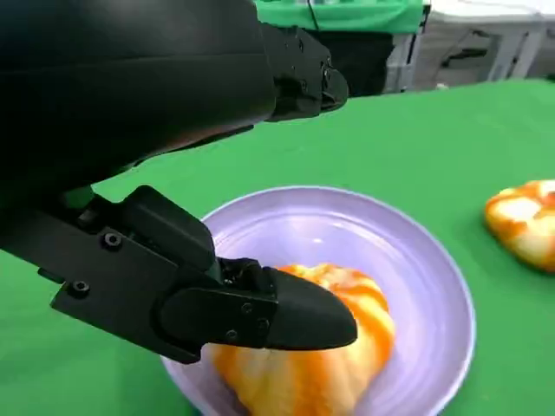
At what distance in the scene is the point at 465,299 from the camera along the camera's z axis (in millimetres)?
206

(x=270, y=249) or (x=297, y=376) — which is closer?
(x=297, y=376)

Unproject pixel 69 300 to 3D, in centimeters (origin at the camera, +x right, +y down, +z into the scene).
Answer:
(-5.1, 2.2, 8.1)

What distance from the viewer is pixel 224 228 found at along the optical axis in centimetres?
28.5

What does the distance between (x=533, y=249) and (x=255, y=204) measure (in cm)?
21.9

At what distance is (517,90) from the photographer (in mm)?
603

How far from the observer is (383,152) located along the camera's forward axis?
16.48 inches

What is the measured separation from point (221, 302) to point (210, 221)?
0.191m

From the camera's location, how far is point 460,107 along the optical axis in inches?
21.28

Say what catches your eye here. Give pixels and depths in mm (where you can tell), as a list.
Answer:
- pale lilac plate (347, 229): 292 mm
- orange-and-white striped bread (321, 373)

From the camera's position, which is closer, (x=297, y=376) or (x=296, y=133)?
(x=297, y=376)

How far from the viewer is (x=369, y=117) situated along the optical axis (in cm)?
51.0

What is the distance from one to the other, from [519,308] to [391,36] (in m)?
0.888

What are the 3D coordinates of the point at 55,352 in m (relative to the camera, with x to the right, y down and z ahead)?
(-0.142, 0.090, 0.211)

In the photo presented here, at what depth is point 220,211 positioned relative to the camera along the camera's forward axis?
0.937 feet

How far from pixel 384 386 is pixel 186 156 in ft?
1.096

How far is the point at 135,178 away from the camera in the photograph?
1.244 feet
